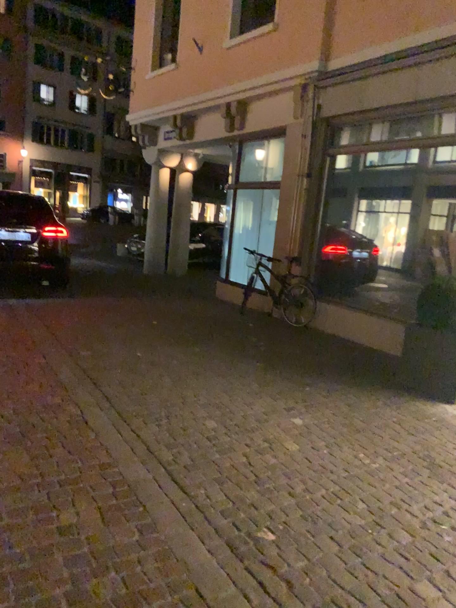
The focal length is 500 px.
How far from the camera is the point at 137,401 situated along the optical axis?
3.90m

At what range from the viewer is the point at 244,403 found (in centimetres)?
399

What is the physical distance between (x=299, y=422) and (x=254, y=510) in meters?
1.21

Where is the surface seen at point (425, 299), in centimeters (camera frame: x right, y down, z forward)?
(180, 2, 457)

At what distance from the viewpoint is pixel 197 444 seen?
3.25 meters

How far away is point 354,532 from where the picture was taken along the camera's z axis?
2422 millimetres

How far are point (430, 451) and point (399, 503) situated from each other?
80cm

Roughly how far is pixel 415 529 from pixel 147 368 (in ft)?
9.32

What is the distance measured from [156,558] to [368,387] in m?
2.92

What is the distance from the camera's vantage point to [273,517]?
2498 mm

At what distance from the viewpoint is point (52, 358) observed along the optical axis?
4.77 metres

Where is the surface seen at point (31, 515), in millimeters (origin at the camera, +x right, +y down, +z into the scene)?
(-910, 1011, 2326)

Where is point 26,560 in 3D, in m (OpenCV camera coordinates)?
(-0.81, 1.06, 2.03)

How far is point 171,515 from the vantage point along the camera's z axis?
8.07 feet

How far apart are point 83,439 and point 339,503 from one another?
160 cm

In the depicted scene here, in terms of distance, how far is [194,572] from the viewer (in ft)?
6.78

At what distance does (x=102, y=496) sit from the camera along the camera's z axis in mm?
2559
